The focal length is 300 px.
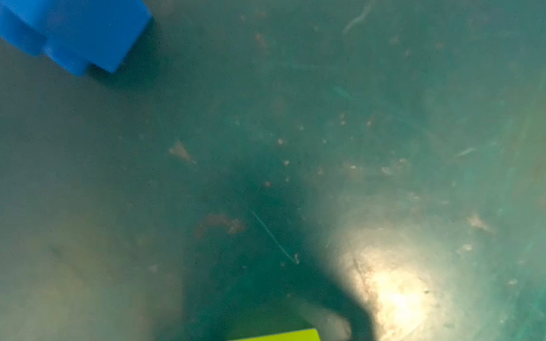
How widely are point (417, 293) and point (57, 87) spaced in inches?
5.13

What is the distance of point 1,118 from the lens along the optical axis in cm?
9.2

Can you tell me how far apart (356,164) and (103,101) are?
79 millimetres

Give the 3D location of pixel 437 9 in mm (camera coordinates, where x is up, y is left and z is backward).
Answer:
(46, -51, -94)

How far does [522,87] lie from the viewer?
0.315 ft

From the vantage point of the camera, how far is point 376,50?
9.4 cm

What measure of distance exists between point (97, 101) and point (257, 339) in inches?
3.37

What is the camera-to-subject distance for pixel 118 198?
9.4 cm

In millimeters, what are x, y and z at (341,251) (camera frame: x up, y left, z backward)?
(-26, -23, -98)

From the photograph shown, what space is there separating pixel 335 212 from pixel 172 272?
5.7 centimetres

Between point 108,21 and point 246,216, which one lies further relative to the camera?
point 246,216

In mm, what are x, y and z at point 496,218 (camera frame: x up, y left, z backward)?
(-16, -79, -99)

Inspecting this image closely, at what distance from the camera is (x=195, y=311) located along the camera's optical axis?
0.319 feet

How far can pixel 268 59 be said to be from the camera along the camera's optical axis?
0.093m

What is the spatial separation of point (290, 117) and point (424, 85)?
45 mm

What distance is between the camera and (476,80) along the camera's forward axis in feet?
0.314

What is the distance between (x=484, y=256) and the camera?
0.099 meters

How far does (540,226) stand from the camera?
0.099 m

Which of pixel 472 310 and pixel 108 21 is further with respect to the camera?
pixel 472 310

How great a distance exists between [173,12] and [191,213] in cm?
5.6
